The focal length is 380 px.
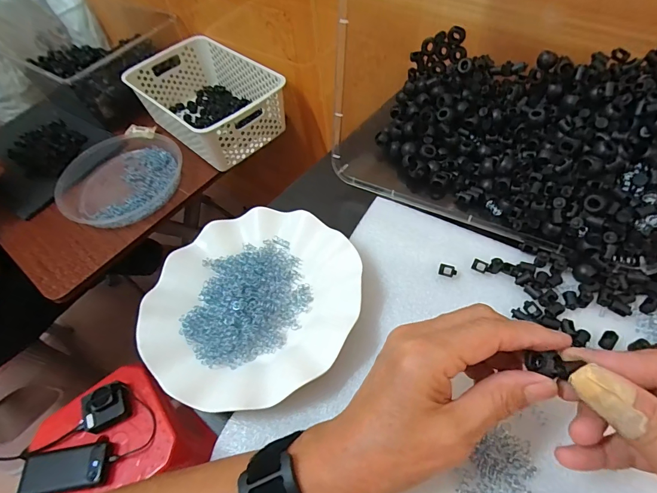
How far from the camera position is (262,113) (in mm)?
734

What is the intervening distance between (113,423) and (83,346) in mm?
533

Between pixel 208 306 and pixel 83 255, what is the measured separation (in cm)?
47.6

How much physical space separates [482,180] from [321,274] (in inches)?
7.11

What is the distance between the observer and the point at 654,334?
11.30 inches

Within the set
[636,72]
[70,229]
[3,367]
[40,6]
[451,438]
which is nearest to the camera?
[451,438]

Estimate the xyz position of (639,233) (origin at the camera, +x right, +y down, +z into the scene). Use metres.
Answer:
(0.251, -0.011, 0.310)

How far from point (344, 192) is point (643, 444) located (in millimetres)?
307

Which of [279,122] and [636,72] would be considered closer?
[636,72]

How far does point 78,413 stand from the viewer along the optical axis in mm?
773

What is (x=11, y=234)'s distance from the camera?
2.382ft

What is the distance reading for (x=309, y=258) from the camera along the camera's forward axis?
0.353 meters

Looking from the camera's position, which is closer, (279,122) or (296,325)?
(296,325)

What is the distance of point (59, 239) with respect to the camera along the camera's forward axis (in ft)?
2.345

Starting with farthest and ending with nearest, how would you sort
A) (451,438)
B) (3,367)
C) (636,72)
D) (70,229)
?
(3,367) > (70,229) > (636,72) > (451,438)

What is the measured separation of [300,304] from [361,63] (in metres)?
0.460

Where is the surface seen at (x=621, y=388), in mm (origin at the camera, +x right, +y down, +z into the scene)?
(138, 67, 181)

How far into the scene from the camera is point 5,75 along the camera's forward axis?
124.6 cm

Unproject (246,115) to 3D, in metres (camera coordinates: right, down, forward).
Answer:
(-0.152, -0.242, 0.708)

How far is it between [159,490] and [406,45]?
575mm

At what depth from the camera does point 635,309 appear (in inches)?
11.79

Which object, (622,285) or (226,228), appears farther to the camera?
(226,228)

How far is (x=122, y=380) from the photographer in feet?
2.640
